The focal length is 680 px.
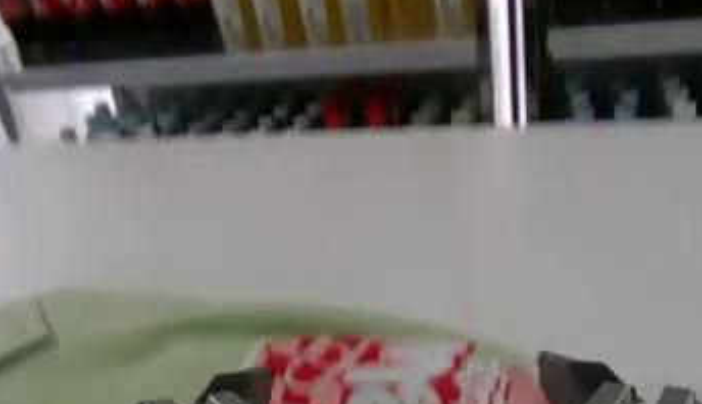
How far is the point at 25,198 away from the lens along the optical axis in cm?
55.7

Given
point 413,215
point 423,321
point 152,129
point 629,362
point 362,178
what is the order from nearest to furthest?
1. point 629,362
2. point 423,321
3. point 413,215
4. point 362,178
5. point 152,129

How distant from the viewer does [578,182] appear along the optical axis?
0.432 meters

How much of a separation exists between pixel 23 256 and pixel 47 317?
0.100m

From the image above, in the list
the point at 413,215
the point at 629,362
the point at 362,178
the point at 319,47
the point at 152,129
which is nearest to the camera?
the point at 629,362

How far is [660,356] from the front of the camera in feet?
0.940

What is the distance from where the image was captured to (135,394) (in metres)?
0.323

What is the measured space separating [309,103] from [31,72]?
19.89 inches

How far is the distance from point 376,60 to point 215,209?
638 millimetres

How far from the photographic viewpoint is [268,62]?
44.04 inches

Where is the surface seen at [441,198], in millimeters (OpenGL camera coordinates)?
(60, 2, -443)

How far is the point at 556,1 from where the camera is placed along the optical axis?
0.976 m

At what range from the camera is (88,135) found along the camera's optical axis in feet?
4.535

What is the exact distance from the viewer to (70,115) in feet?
7.040

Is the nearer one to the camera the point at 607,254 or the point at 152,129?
the point at 607,254

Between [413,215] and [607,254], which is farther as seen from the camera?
[413,215]

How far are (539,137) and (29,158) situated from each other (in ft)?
1.494

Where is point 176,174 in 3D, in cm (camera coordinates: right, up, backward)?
(-13.8, 2.1, -54.9)

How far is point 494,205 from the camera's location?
0.423 metres

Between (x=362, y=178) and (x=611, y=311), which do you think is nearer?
(x=611, y=311)

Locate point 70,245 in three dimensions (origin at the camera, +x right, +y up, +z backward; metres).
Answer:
(-0.190, -0.030, -0.472)

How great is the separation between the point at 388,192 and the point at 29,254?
0.815ft

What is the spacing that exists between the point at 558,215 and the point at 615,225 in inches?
1.35
